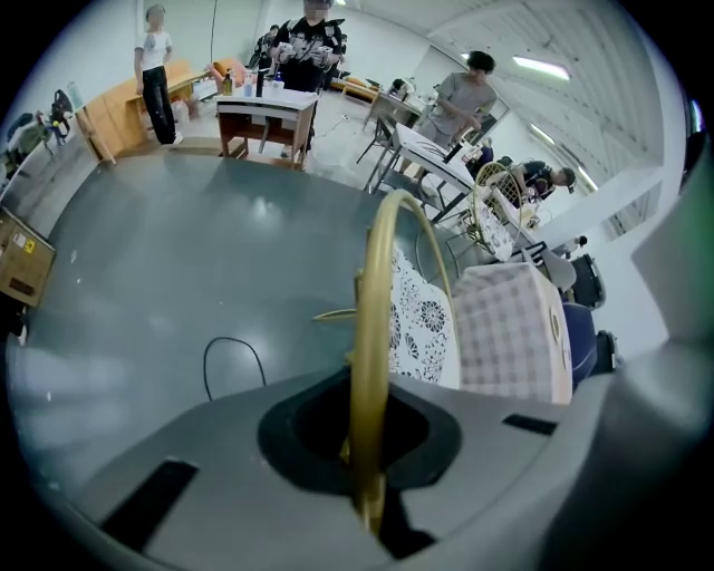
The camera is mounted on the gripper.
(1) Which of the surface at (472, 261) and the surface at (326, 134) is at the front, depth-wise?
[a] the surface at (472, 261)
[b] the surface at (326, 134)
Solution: a
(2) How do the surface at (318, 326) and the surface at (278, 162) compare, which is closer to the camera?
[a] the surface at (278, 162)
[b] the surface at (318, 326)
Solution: b
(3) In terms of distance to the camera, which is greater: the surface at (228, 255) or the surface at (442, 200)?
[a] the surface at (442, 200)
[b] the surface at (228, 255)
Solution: a
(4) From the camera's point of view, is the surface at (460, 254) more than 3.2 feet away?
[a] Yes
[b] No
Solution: a
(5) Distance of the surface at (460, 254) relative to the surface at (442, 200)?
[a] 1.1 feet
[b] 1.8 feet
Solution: b
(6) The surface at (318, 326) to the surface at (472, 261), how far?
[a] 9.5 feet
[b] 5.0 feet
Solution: b
